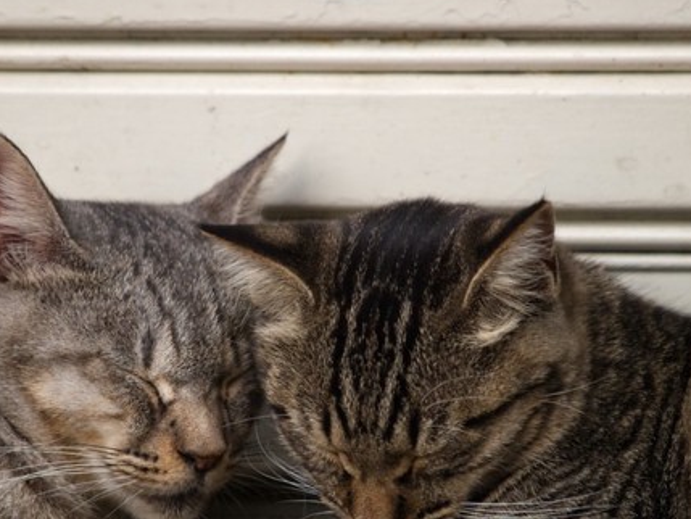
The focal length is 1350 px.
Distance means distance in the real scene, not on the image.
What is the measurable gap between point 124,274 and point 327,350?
1.93ft

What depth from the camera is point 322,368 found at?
3249 mm

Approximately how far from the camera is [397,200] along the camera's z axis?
159 inches

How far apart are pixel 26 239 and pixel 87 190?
75cm

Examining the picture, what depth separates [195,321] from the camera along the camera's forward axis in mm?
3421

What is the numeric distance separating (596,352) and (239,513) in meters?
1.28

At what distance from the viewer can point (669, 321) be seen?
3.58 m

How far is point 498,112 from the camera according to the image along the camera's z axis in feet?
13.1

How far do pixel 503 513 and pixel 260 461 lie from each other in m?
0.82

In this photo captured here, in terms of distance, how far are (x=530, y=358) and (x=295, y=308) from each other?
58 cm

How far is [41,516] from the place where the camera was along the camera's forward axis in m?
3.37

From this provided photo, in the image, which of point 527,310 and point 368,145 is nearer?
point 527,310

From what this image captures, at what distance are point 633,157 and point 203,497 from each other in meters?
1.63

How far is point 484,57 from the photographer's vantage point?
3.98 meters

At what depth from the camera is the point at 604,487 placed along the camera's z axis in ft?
10.5

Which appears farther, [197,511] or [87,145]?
[87,145]

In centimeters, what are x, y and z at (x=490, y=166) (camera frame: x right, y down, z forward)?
(43, -27, 405)

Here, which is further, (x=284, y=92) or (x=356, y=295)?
(x=284, y=92)

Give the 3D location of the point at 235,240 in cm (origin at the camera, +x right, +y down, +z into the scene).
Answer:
(-26, -4, 316)

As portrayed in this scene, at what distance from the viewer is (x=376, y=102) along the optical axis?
400 cm

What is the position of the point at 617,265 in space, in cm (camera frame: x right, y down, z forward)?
(82, 2, 412)
